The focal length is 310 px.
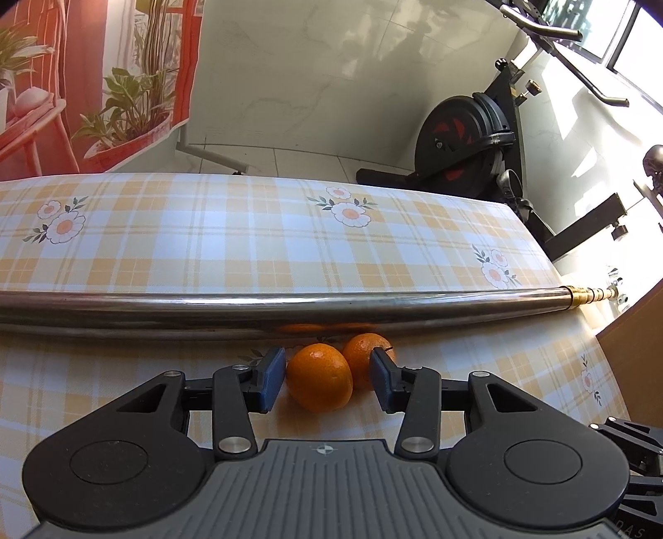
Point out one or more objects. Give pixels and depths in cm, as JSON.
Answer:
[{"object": "long steel pole", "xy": [290, 309], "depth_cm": 17.8}, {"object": "exercise bike", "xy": [477, 137], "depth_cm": 90.6}]

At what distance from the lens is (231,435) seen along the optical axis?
0.063m

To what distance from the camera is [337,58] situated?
38.43 inches

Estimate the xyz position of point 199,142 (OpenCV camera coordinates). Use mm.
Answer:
(-516, -567, 1107)

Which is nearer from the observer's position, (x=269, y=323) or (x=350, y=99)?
(x=269, y=323)

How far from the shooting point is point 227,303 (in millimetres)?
168

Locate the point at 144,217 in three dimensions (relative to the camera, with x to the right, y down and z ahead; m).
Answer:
(-0.152, -0.053, 0.225)

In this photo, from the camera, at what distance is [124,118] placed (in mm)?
607

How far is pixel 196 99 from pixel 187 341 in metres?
1.140

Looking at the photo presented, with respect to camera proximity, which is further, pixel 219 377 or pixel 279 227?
pixel 279 227

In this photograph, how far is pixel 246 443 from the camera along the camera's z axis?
0.061 metres

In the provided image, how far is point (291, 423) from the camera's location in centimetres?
16.4

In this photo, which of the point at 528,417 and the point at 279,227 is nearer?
the point at 528,417

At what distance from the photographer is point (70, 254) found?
0.180 metres

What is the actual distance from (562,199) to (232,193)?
3.741 feet

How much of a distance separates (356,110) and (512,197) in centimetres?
83.5

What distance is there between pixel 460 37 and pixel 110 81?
1321 mm

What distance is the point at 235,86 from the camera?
0.969 metres
